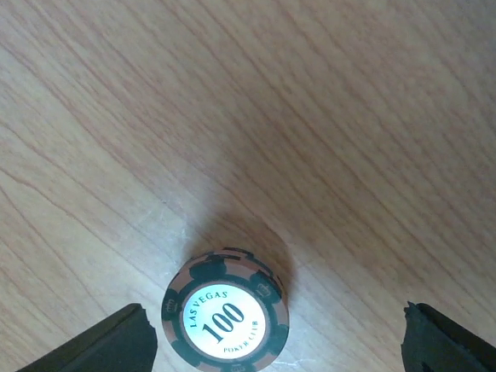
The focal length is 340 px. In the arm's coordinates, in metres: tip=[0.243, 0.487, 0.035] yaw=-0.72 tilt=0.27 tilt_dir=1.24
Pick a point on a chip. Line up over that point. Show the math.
Chip: pixel (224, 309)
Spot straight below the gripper: (278, 312)
Offset right in the picture ≈ -0.016 m
Offset up in the picture ≈ 0.000 m
Picture right, in the arm's axes = (cos(yaw), sin(yaw)) = (cos(-0.72), sin(-0.72)) = (0.752, -0.659)
Picture up, in the arm's axes = (-sin(yaw), cos(yaw)) = (0.659, 0.752)
Move = offset right · picture right + offset up · picture up = -0.016 · (0.752, -0.659) + 0.000 · (0.659, 0.752) = (-0.012, 0.011) m
Target = tip + move = (0.243, 0.487) + (-0.012, 0.011) = (0.231, 0.498) m
Length of the move = √((-0.012)² + 0.011²) = 0.016 m
Lined up before moving (within 0.02 m)? 0.016 < 0.02, so yes
